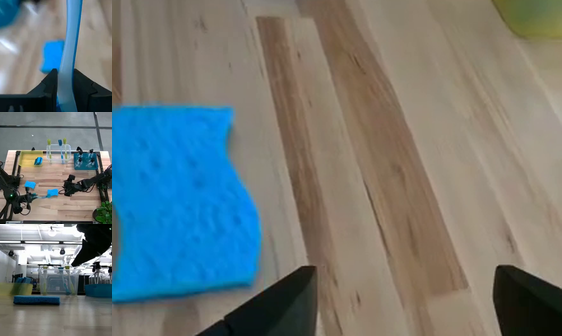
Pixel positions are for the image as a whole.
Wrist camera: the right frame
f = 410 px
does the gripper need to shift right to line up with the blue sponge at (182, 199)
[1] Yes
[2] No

[2] No

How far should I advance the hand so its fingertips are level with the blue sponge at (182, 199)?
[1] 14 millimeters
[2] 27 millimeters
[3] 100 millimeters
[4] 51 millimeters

[3] 100 millimeters

